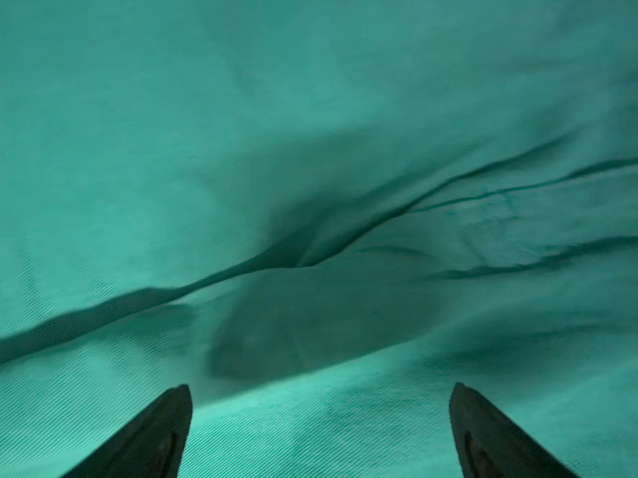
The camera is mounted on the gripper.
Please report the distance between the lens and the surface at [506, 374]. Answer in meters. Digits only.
0.128
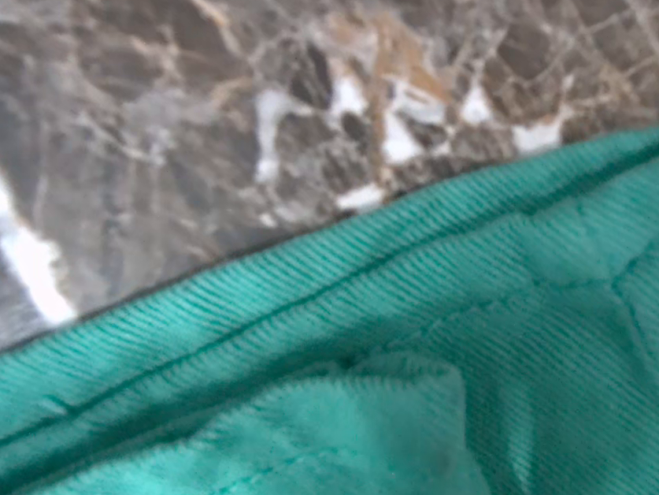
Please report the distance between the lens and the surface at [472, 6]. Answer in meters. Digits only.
0.084
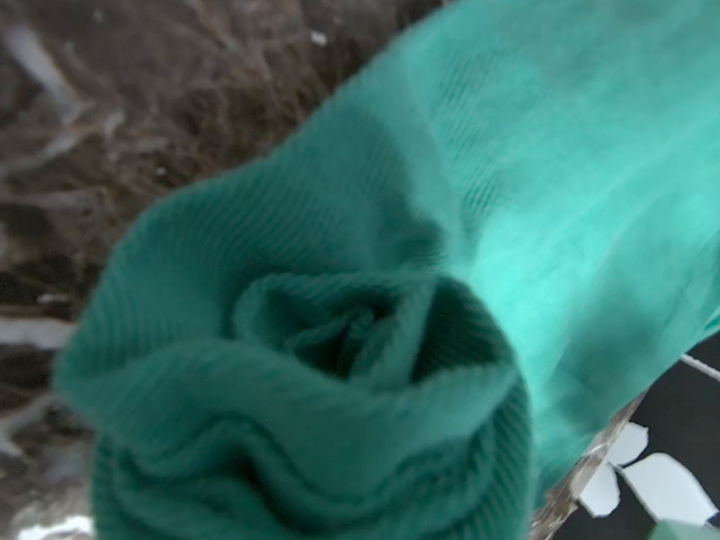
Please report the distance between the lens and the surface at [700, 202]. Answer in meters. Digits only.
0.164
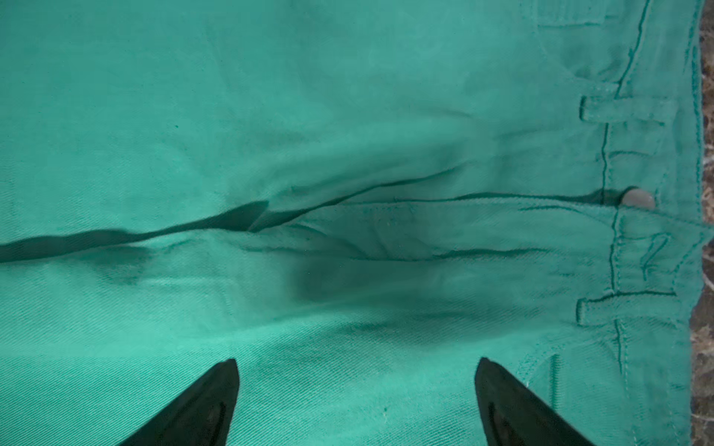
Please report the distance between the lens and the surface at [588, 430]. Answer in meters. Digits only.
0.153
